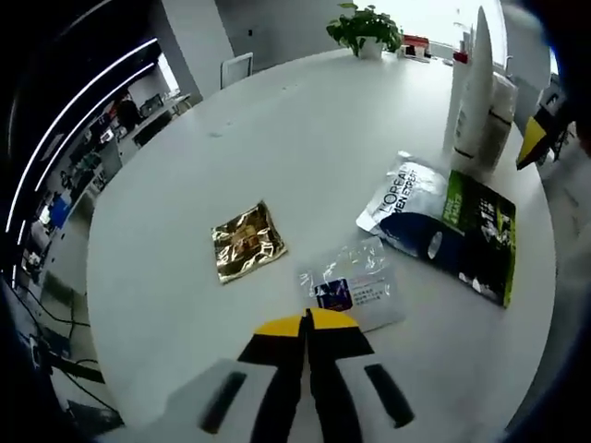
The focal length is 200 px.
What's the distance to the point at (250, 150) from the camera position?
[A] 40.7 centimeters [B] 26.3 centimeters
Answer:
B
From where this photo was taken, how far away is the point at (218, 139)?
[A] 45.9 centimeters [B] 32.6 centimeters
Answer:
B
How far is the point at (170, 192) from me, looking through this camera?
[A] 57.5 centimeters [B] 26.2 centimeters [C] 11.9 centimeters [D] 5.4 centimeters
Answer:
B
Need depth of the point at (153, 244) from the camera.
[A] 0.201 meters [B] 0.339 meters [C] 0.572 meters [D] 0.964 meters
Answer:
A
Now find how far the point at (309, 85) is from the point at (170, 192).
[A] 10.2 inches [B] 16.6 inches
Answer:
B
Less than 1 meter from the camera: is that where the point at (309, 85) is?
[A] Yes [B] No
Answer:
A
